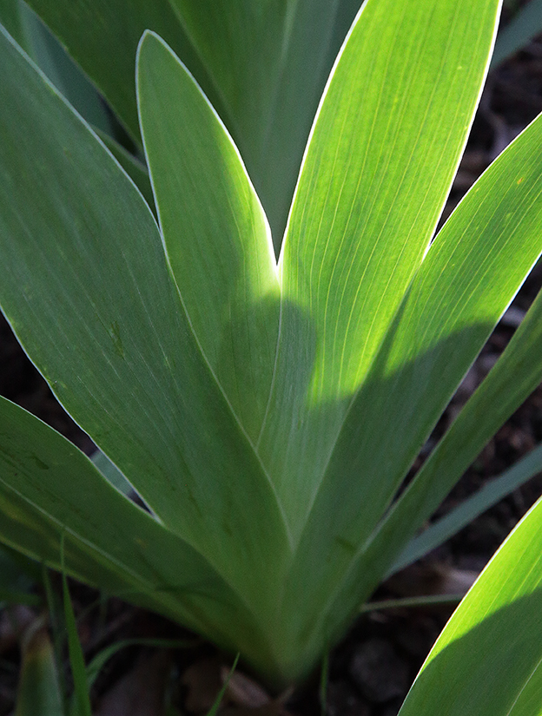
camera distance: the sword-shaped leaf near (210,232) less than the small stone in soil near (379,671)?
Answer: Yep.
how far away is the spot at pixel (257,101) from the camera in this shot
Answer in millimeters. A rough figure will do.
Answer: 359
Say the depth of the spot at pixel (114,11). Answer in millimeters. A rough figure will do.
Answer: 326
How far off is the sword-shaped leaf near (210,232) from the small stone in soil near (379,671)? Answer in millimeters. A rough figure will do.
Answer: 225
